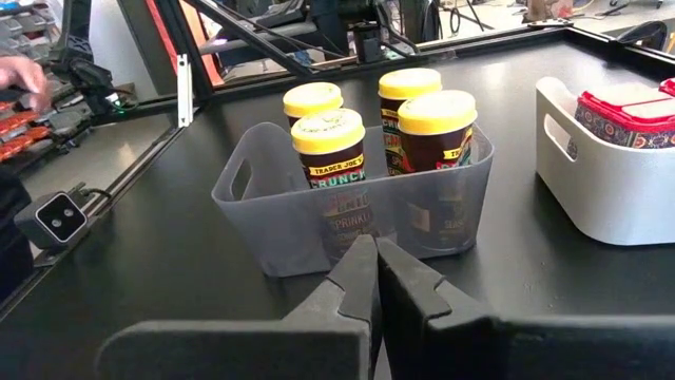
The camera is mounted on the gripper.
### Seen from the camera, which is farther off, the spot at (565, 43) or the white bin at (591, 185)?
The spot at (565, 43).

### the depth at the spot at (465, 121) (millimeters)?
211 millimeters.

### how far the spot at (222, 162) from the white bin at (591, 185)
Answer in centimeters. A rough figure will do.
43 centimeters.

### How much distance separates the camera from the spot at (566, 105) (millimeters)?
291 millimeters.

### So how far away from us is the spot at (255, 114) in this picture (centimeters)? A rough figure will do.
63 centimeters.

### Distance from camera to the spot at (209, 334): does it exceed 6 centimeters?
Nope.

